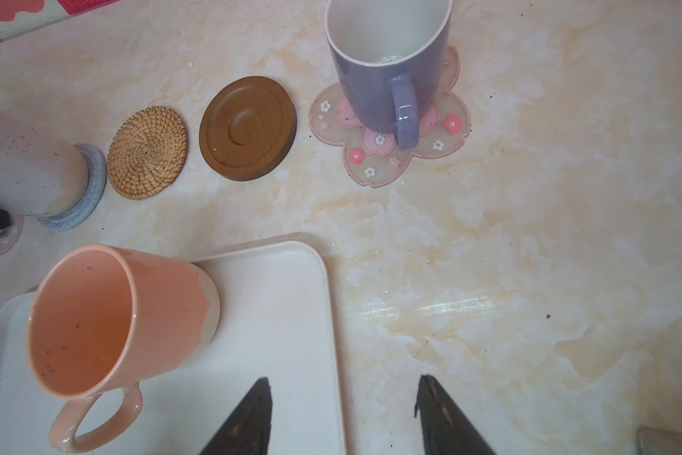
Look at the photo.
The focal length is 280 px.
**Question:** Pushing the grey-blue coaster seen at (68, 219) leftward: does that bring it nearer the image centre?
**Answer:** no

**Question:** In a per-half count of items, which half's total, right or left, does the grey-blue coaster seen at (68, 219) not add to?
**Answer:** right

